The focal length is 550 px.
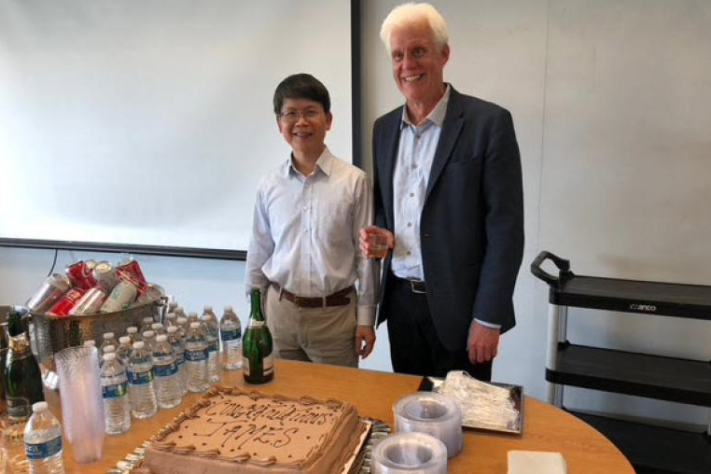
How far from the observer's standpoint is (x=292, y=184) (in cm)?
191

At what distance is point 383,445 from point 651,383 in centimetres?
143

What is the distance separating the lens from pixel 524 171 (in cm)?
244

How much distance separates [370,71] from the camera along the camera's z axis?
258 cm

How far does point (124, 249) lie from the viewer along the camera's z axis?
311 cm

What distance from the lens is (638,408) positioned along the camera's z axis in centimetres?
245

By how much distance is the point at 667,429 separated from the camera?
2342 millimetres

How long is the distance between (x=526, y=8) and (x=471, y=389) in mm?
1681

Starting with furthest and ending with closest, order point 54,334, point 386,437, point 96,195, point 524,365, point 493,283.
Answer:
1. point 96,195
2. point 524,365
3. point 493,283
4. point 54,334
5. point 386,437

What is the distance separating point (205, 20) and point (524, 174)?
1701 mm

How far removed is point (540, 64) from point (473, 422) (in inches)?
65.3

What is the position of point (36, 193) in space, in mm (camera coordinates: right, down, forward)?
(-1870, -255, 3250)

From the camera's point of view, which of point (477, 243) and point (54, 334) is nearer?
point (54, 334)

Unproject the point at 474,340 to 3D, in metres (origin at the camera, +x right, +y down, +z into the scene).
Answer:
(0.37, 0.32, 1.72)

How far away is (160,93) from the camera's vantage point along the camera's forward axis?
2.89 m

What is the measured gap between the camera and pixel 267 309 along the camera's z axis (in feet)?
6.45

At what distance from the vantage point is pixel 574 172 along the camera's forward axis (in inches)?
93.5

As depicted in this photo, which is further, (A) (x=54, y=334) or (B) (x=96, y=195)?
(B) (x=96, y=195)

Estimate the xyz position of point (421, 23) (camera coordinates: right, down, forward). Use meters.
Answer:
(0.20, -0.64, 1.65)

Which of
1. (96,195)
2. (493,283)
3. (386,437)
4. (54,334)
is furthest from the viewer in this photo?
(96,195)

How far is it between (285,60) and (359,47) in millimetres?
368

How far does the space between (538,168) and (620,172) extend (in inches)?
12.9

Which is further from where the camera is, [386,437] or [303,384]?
[303,384]
